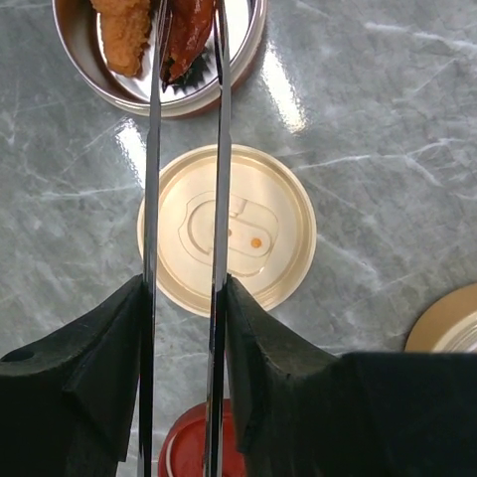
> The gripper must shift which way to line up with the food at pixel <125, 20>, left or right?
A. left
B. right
A
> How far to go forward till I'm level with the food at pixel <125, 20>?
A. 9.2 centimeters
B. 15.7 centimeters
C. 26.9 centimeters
B
